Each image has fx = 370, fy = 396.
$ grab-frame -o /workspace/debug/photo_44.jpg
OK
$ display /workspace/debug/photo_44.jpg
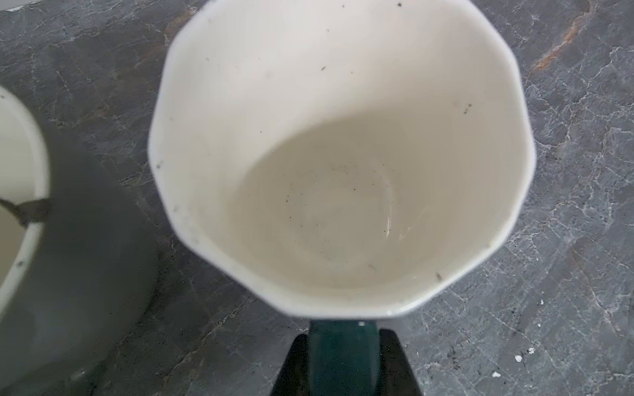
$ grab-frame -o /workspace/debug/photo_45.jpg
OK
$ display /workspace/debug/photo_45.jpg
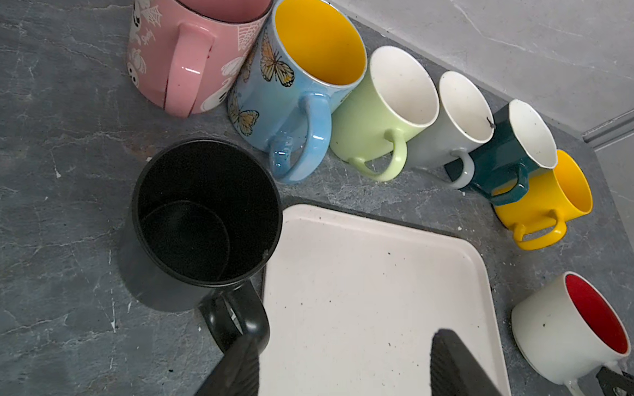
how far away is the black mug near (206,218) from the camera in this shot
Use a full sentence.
The photo places the black mug near (206,218) at a depth of 0.301 metres.
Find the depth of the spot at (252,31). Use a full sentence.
The range from the camera to the spot at (252,31) is 0.251 metres.
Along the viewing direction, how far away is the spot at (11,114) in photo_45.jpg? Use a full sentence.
Along the camera's viewing axis, the spot at (11,114) in photo_45.jpg is 0.267 metres out.
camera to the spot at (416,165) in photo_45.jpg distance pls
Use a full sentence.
The camera sees the spot at (416,165) in photo_45.jpg at a depth of 0.411 metres.
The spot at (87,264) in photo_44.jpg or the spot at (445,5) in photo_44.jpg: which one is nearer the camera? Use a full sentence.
Comparing the spot at (87,264) in photo_44.jpg with the spot at (445,5) in photo_44.jpg, the nearer to the camera is the spot at (445,5) in photo_44.jpg.
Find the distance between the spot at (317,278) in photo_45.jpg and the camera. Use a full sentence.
Relative to the camera, the spot at (317,278) in photo_45.jpg sits at a depth of 0.334 metres.
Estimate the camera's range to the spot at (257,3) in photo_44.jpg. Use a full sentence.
The depth of the spot at (257,3) in photo_44.jpg is 0.088 metres.
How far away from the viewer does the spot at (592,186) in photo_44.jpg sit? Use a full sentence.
The distance between the lens and the spot at (592,186) in photo_44.jpg is 0.199 metres.
